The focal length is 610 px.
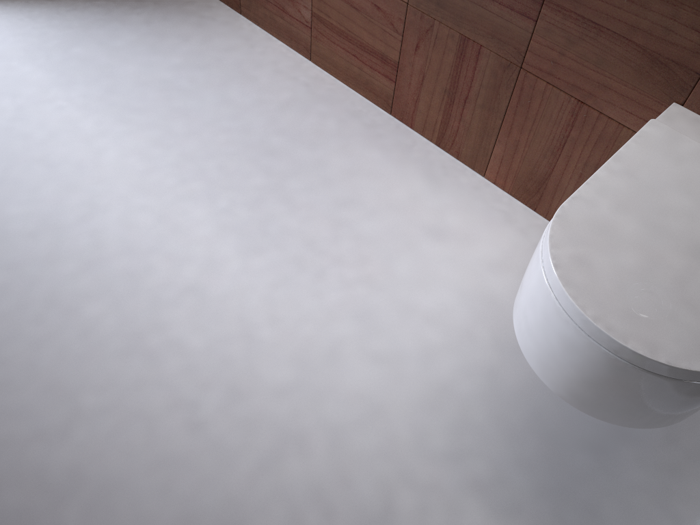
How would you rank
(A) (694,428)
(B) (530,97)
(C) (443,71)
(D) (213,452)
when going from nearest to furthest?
(D) (213,452) < (A) (694,428) < (B) (530,97) < (C) (443,71)

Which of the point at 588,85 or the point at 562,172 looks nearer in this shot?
the point at 588,85

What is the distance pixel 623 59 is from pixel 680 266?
48 cm

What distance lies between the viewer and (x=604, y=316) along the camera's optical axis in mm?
744

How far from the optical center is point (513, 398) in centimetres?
115

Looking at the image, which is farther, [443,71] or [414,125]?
[414,125]

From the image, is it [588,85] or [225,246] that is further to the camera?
[225,246]

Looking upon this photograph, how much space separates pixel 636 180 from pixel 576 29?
15.3 inches

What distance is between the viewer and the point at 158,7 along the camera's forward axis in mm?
1880

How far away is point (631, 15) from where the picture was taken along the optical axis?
41.2 inches

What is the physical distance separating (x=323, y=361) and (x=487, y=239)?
49 centimetres

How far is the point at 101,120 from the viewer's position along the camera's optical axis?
154 centimetres

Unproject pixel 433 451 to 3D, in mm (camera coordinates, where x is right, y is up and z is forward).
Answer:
(149, -335, 1075)

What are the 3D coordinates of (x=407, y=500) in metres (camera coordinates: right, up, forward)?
(0.10, -0.40, 1.02)

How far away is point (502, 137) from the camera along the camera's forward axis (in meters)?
1.40

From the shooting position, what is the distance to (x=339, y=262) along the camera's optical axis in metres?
1.32

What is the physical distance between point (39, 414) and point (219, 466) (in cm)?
34

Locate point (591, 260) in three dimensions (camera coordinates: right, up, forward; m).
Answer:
(0.32, 0.00, 0.80)

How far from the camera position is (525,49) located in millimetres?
1232

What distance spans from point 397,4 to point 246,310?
788mm

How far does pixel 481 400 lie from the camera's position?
3.75 feet

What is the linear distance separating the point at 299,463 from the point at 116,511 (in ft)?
0.99

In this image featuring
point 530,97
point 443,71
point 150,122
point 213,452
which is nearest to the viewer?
point 213,452
